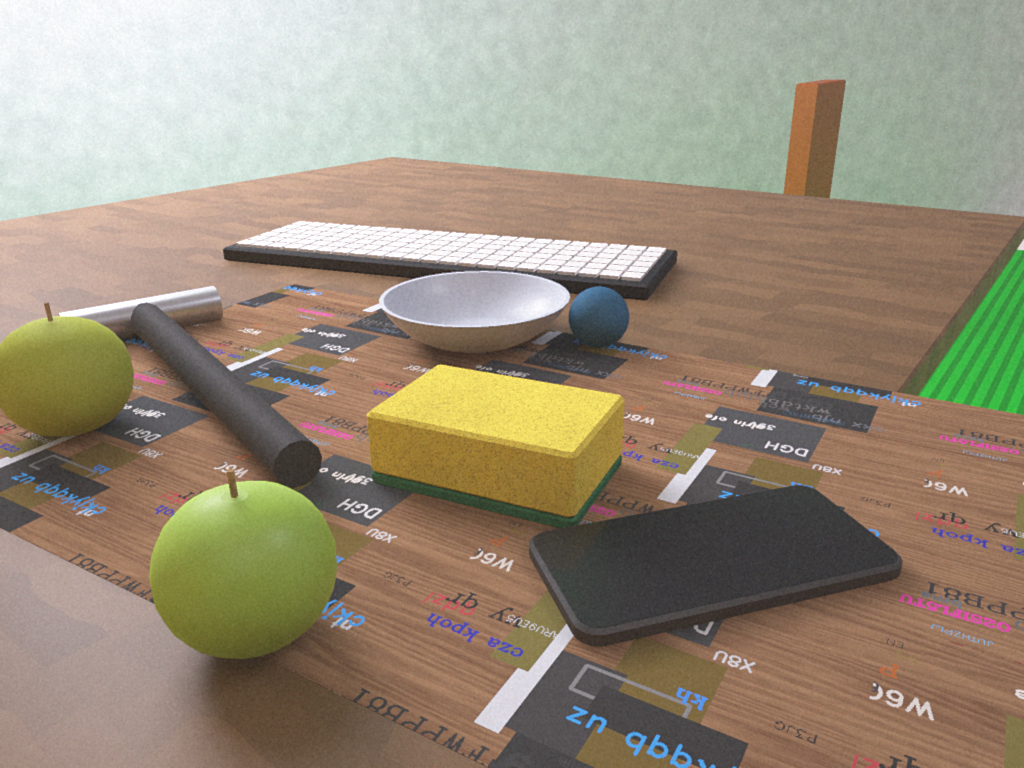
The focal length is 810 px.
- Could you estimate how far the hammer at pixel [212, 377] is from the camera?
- about 47.0cm
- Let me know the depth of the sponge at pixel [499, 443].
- about 36.1cm
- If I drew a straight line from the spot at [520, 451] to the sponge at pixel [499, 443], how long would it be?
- about 1.0cm
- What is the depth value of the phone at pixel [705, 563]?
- about 32.5cm
